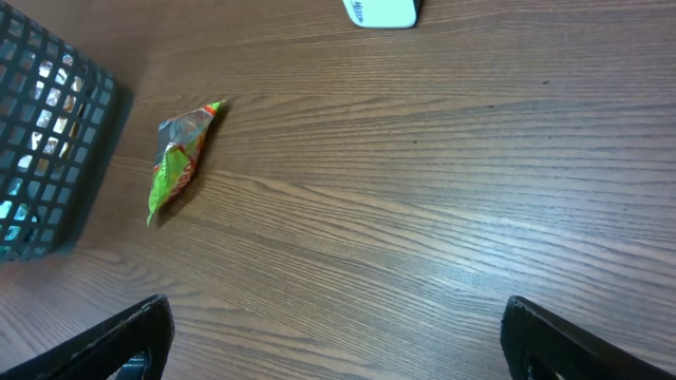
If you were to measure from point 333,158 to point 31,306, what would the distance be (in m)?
0.642

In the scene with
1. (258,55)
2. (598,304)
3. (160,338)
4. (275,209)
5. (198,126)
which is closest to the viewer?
(160,338)

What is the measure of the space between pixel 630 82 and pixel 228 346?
0.496 m

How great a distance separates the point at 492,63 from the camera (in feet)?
1.178

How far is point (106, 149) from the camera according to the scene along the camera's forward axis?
61.8cm

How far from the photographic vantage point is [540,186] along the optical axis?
1.017 feet

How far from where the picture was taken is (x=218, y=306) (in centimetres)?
43.5

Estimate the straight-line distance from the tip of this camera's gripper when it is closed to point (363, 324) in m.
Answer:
0.276

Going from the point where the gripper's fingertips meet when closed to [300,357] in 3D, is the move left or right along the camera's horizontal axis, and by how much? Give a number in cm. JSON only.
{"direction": "left", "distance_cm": 3.7}

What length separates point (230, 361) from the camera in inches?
15.98

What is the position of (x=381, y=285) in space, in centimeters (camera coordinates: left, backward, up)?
(-4.8, -35.0, -9.9)

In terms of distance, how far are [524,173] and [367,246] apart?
16.9cm

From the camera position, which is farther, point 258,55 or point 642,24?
point 258,55

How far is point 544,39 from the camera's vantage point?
1.121 ft

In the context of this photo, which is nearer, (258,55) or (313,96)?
(313,96)

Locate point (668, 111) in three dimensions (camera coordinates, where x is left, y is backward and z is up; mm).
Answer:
(-277, -283, 64)

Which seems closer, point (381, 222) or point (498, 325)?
point (498, 325)

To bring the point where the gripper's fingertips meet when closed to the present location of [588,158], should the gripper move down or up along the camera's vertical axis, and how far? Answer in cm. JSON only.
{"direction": "up", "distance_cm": 6.1}

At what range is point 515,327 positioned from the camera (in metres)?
0.088

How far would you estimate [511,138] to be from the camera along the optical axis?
33.1 centimetres

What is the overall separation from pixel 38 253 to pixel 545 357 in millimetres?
741

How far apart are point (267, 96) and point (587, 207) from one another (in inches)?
15.78

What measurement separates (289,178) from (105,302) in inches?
14.66

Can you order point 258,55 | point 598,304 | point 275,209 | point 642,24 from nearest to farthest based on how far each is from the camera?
point 598,304 → point 642,24 → point 275,209 → point 258,55

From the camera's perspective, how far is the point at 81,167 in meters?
0.584

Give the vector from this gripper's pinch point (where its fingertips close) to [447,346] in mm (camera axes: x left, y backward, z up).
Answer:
(-103, -215, -109)

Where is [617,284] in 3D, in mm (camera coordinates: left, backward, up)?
(-224, -268, -76)
